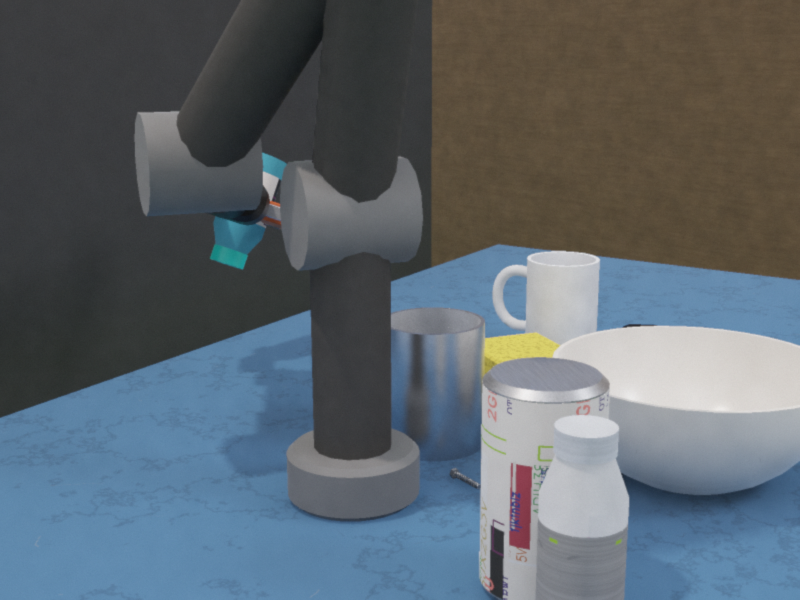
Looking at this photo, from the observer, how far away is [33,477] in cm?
74.3

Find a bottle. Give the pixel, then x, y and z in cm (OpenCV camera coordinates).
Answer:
[582, 514], at (8.4, 9.9, 50.1)

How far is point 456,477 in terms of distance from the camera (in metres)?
0.736

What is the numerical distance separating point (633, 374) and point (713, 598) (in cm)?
25.7

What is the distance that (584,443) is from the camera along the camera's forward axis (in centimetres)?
49.9

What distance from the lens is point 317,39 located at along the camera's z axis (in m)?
0.618

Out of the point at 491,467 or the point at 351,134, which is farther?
the point at 351,134

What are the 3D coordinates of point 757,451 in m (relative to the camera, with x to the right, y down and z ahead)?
(0.215, 0.091, 0.655)

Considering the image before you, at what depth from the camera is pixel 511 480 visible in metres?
0.554

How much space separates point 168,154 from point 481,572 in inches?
12.22

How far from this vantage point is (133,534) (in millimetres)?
660

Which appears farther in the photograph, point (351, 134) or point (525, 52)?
point (525, 52)

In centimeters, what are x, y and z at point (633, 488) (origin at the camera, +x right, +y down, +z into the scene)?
(15.5, 12.5, 72.2)

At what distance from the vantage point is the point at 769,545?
0.643 metres

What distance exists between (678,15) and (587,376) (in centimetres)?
337.0

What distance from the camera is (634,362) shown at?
0.820 metres

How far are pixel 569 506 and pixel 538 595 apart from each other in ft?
0.183

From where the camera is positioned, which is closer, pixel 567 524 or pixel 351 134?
pixel 567 524
